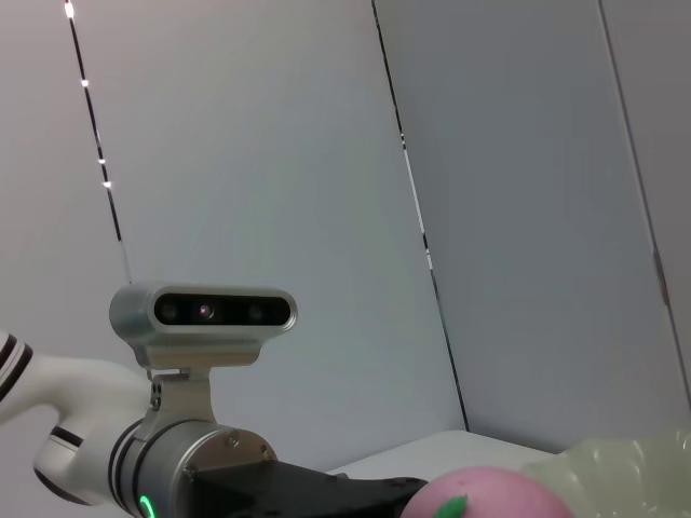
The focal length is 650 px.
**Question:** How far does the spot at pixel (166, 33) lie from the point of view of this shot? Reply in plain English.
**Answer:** About 84.9 cm.

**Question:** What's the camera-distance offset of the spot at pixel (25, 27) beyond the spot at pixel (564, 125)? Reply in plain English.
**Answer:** 14.9 cm.

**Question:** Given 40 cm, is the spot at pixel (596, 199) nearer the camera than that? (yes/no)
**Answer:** no

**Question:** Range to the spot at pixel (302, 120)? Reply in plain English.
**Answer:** 90.2 cm from the camera.

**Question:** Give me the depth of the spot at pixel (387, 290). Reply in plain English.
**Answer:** About 91.9 cm.

